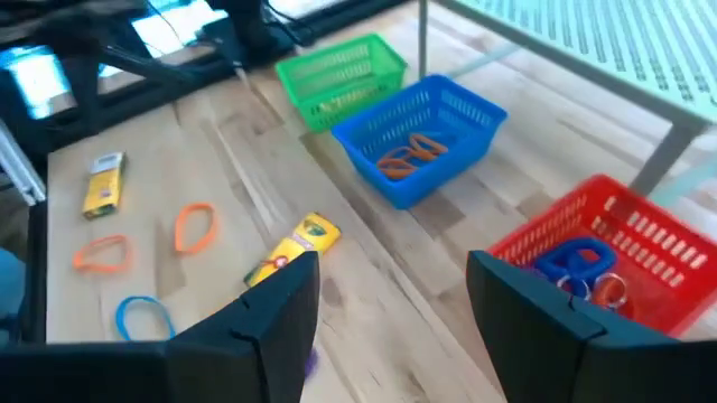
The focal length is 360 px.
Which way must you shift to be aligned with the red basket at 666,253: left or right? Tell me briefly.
Right, judging by the image.
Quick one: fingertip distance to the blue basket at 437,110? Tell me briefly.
Approximately 37.3 cm.
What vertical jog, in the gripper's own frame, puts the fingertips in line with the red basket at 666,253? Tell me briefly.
Move the gripper 8.3 cm down.
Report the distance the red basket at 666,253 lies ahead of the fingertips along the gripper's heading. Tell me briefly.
The red basket at 666,253: 15.6 cm.
